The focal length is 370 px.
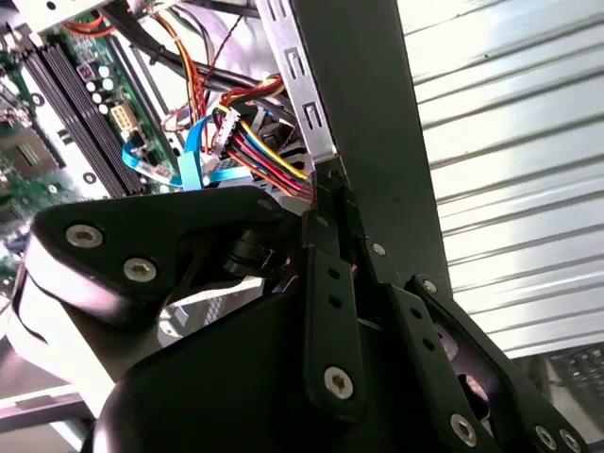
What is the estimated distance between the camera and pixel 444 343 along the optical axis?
110mm

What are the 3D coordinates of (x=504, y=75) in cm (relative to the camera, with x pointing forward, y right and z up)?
(30.7, 16.9, 12.4)

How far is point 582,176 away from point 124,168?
42.7cm

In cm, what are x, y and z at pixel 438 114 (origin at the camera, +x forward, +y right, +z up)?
(32.6, 12.0, 9.7)

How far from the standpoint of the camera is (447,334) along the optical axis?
4.31 inches

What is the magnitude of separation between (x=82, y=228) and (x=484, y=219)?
384 millimetres

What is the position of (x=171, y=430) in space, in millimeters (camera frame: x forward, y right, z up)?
(53, -18, -29)

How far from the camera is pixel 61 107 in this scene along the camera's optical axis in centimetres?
30.6

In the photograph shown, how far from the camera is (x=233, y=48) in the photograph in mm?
295

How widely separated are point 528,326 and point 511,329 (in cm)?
2.0

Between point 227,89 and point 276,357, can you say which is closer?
point 276,357

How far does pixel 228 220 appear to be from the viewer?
98 millimetres

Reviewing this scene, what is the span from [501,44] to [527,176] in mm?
127

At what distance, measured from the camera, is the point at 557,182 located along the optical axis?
1.164 ft

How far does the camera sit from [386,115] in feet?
0.502

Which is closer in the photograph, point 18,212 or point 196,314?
point 196,314

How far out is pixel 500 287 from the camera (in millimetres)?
421

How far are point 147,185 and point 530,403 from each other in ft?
1.101

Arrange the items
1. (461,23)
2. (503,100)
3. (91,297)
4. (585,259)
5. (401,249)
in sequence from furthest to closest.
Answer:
(585,259) > (503,100) > (461,23) > (401,249) > (91,297)

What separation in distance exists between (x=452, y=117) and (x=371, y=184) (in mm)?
202

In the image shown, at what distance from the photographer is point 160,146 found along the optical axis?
33.1 centimetres

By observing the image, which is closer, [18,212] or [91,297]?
[91,297]

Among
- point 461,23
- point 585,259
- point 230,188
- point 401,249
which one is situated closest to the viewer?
point 230,188
